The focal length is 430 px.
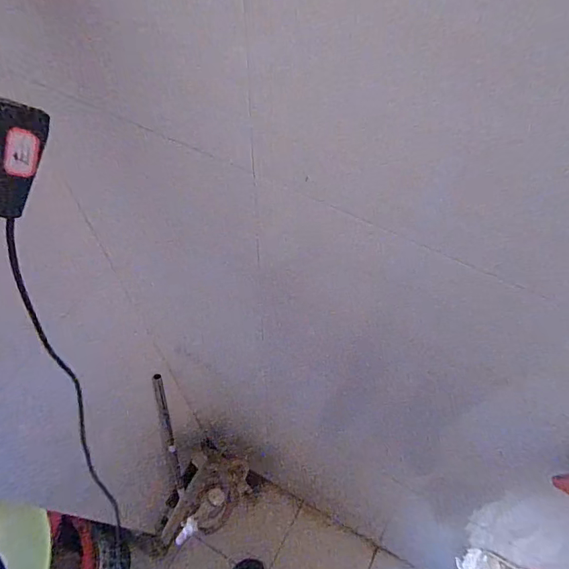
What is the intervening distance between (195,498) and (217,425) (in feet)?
0.843

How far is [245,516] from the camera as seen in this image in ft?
5.011

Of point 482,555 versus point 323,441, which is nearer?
point 482,555

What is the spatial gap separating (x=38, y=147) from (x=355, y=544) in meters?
1.653

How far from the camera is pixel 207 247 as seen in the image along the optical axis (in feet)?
4.569

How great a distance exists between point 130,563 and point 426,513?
102.2 centimetres

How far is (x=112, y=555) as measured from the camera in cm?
124.8

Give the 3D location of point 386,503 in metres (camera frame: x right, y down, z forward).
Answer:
(0.375, 0.802, 1.501)

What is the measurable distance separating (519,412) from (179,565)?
1230 mm

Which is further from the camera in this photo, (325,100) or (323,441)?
(323,441)

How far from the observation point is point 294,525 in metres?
1.543

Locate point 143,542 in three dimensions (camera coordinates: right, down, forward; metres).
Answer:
(-0.475, 0.874, 1.392)

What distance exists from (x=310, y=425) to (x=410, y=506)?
45.3 centimetres

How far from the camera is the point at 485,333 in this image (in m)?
1.216

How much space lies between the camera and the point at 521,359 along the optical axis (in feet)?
3.684

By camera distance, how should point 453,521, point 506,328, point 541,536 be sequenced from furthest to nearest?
point 453,521 > point 506,328 > point 541,536

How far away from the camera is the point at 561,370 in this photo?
1.018 m

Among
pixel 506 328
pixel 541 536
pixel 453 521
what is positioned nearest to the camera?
pixel 541 536

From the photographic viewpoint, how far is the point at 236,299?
1481 millimetres

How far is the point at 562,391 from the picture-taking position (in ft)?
3.371

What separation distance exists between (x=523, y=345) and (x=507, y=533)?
479 mm

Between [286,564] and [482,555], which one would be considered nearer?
[482,555]

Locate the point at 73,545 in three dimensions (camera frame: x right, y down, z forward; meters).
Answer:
(-0.549, 0.681, 1.073)
